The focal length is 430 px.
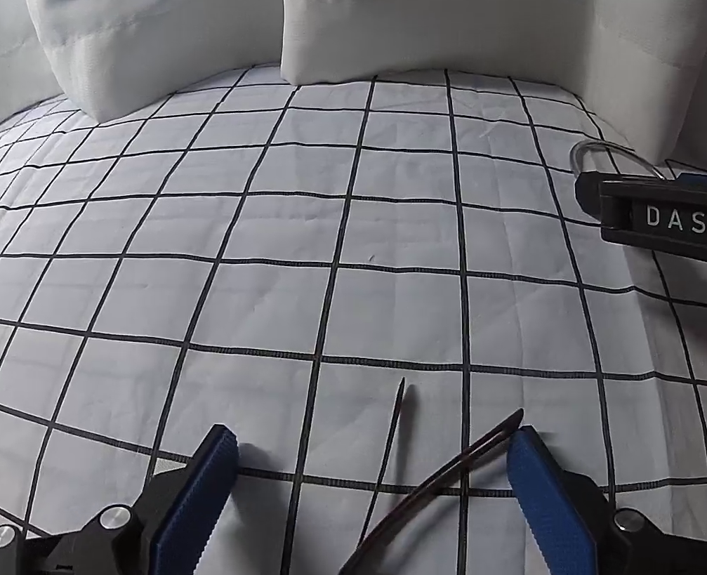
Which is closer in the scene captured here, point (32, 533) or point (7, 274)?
point (32, 533)

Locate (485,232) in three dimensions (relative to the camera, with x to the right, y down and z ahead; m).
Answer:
(0.055, -0.024, 0.174)

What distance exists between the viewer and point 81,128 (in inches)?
9.99

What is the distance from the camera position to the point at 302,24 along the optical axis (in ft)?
0.72

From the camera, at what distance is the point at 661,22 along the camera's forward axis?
149 millimetres

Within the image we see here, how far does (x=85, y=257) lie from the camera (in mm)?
176

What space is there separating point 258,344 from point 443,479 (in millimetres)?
76

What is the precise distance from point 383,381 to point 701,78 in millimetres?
282

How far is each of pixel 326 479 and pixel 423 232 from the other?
104 millimetres

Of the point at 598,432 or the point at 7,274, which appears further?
the point at 7,274

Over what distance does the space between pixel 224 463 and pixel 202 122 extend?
8.07 inches

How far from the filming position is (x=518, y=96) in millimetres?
248

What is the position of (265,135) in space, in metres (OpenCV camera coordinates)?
(-0.048, -0.083, 0.222)

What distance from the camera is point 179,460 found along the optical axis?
4.78 inches

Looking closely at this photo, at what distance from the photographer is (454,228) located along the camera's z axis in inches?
6.91

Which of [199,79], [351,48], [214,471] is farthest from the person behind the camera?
[199,79]

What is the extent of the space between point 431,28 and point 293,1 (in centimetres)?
8.8

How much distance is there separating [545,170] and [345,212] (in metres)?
0.11

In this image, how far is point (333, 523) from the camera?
110 mm

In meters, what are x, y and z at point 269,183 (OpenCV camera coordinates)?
(-0.040, -0.049, 0.196)

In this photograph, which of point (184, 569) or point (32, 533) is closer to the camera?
point (184, 569)

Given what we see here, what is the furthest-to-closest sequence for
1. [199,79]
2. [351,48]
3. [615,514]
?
[199,79] → [351,48] → [615,514]

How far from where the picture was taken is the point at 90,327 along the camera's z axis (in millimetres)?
153
